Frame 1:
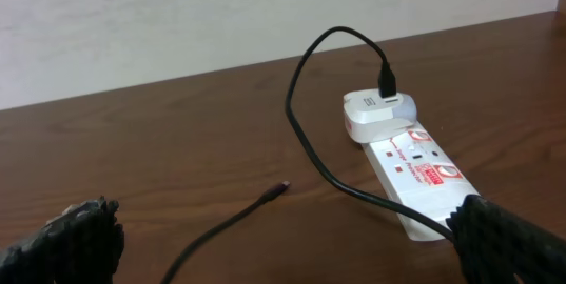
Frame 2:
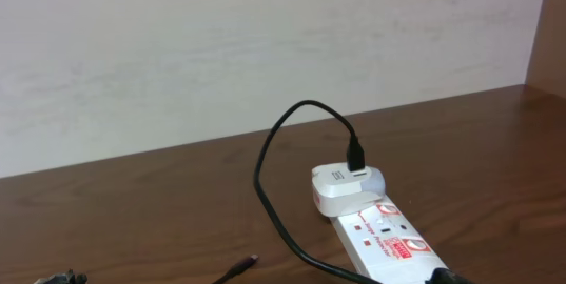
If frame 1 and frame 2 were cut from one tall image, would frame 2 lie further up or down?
up
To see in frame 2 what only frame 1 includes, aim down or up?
down
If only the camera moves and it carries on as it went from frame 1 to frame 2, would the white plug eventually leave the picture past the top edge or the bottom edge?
the bottom edge
